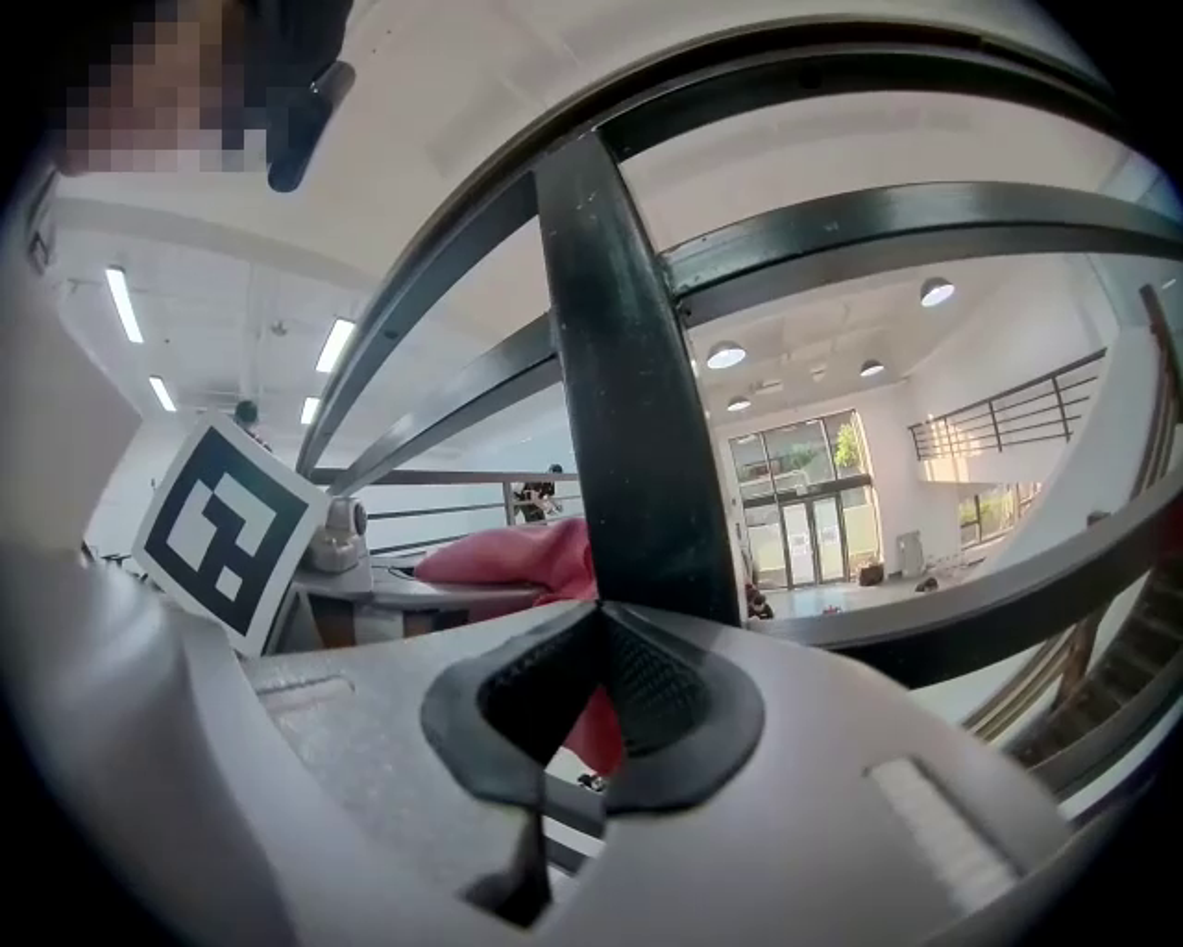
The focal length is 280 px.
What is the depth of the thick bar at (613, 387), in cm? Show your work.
Real size ≈ 5.1 cm
Edge pixels: (568, 396), (692, 374)
Size in the image = √((692 - 568)² + (396 - 374)²) = 126 px
Distance from the camera = focal length · real size / size in the image = 280 · 5.1 / 126 = 11.3 cm
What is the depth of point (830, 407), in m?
5.495
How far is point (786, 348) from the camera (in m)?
4.804
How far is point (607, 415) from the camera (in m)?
0.108
